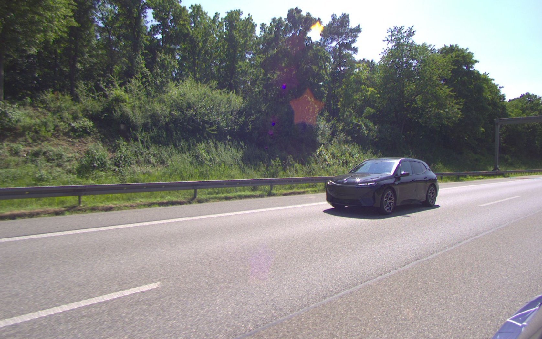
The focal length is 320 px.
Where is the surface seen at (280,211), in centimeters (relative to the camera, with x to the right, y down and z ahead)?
(28, 123, 980)

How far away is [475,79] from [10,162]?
5783 centimetres

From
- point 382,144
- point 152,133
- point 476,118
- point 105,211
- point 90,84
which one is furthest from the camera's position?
point 476,118

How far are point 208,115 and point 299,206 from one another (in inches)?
454

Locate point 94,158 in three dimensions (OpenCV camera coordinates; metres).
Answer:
(-7.93, -0.48, 14.14)

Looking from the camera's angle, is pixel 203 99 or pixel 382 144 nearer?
pixel 203 99

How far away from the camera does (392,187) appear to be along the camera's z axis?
9713 millimetres

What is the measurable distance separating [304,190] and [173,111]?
9585mm

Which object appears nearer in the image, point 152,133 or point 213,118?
point 152,133

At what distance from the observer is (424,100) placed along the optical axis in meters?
37.3

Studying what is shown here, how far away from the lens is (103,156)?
14.6m

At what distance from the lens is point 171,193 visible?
14332 millimetres

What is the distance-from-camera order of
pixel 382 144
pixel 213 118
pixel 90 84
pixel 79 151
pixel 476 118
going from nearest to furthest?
pixel 79 151 → pixel 213 118 → pixel 90 84 → pixel 382 144 → pixel 476 118

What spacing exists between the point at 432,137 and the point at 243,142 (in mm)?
36704

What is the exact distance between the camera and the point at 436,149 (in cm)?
4444

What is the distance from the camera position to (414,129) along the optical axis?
47.1 meters

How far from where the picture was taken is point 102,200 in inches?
492

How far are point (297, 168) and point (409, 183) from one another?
1139 centimetres

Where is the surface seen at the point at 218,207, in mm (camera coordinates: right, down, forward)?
(-1724, 1195, 10513)

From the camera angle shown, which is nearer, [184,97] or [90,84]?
[184,97]

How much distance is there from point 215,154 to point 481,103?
46329 mm

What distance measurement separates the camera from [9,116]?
13644 millimetres

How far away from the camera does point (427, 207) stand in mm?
10858
